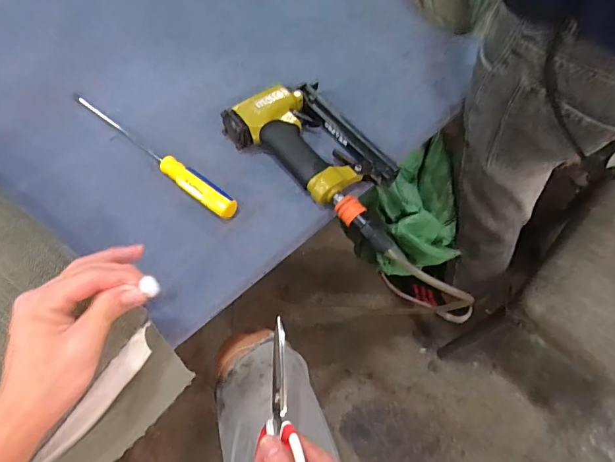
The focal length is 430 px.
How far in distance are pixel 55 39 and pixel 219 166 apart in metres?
0.37

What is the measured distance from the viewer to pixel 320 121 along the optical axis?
568 millimetres

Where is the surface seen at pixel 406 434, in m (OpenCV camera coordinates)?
(0.253, 0.528, 1.140)

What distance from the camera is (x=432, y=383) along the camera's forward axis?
120.0cm

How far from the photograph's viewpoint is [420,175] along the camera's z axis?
0.77 m

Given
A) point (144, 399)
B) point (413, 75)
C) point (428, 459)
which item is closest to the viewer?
point (144, 399)

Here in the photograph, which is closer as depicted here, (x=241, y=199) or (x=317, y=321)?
(x=241, y=199)

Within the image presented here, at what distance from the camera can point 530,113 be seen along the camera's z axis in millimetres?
525

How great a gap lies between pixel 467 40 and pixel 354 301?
0.80m

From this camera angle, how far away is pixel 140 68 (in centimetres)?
61.7

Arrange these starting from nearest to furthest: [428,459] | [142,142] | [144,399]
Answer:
[144,399] → [142,142] → [428,459]

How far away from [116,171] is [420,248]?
19.44 inches

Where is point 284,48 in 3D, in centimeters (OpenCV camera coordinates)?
(-3.6, -27.5, 64.5)

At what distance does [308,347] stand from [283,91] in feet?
2.66

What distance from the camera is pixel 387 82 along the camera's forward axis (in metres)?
0.62

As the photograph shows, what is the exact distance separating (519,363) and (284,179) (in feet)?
3.38

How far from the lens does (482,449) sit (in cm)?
112.4

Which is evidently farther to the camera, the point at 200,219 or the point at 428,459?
the point at 428,459

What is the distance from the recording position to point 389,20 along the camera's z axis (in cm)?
68.3

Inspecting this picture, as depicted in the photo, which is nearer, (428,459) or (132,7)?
(132,7)

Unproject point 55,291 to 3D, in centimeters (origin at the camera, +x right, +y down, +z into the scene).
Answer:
(-18.5, 4.4, 29.9)

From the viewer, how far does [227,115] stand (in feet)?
1.75

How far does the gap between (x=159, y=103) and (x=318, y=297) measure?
0.85 metres
